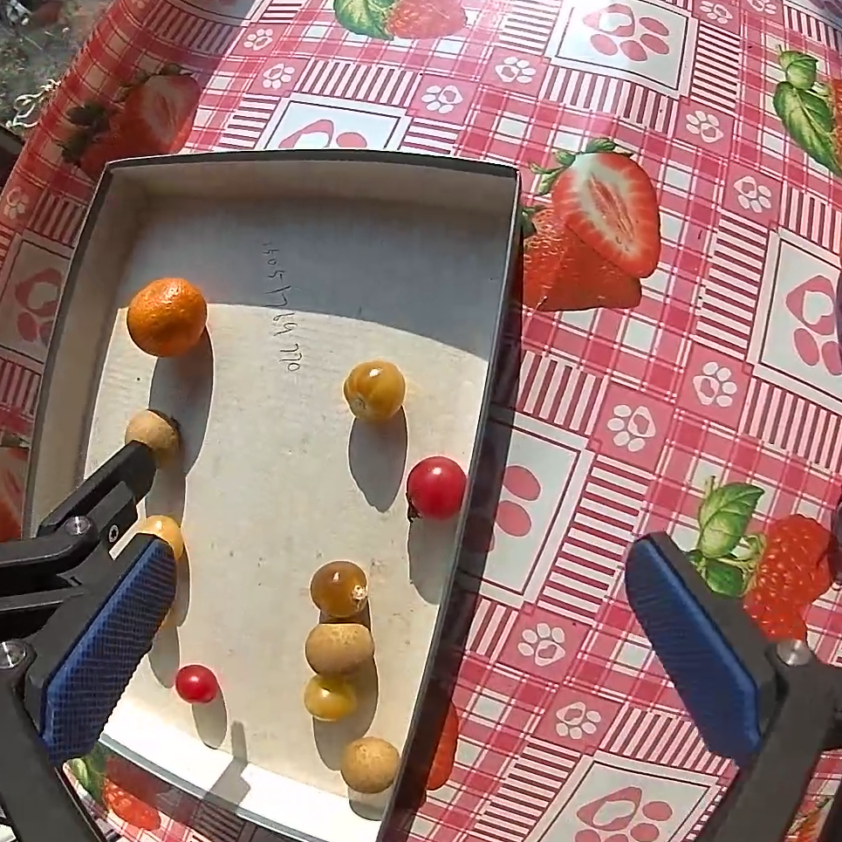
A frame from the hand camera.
Question: Measure the width of the small yellow tomato at (375, 386) from the image. (Unit: metres)
Answer: Probably around 0.023 metres.

Question: what depth is the orange at (167, 319) at
(Unit: metres)
Answer: 0.214 metres.

